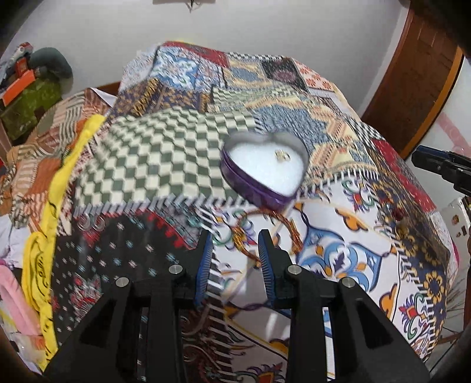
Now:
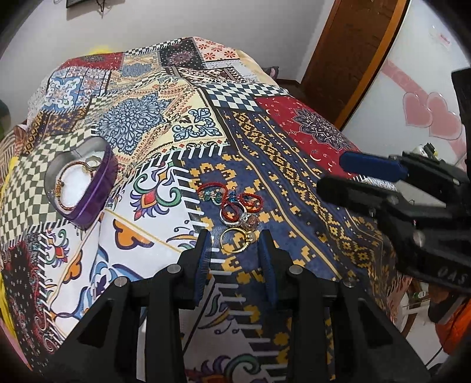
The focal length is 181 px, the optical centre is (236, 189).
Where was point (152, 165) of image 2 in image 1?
[351, 175]
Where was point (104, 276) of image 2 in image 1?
[342, 253]
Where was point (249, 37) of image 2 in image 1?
[323, 66]
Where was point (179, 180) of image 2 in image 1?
[370, 191]
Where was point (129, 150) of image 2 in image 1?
hidden
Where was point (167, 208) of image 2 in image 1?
[368, 207]
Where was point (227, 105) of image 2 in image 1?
[364, 141]
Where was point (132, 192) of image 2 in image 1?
[345, 191]
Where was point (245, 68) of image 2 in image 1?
[341, 103]
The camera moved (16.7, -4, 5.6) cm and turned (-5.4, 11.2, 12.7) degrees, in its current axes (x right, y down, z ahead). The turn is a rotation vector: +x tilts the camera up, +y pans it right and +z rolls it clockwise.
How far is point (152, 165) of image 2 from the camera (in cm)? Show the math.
Match in image 1: (351, 175)
Lens distortion: too large to triangulate
Depth ~ 15.1 cm
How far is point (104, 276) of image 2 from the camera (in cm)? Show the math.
Match in image 1: (342, 253)
Lens distortion: too large to triangulate
Depth ~ 9.4 cm
